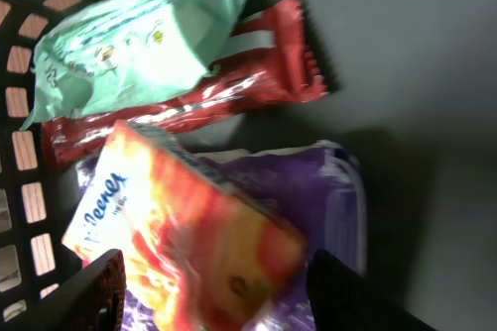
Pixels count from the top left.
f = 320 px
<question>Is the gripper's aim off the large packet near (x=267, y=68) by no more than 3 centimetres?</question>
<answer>no</answer>
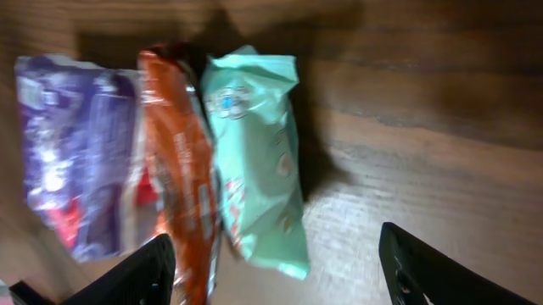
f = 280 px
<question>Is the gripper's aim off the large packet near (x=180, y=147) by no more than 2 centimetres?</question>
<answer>no</answer>
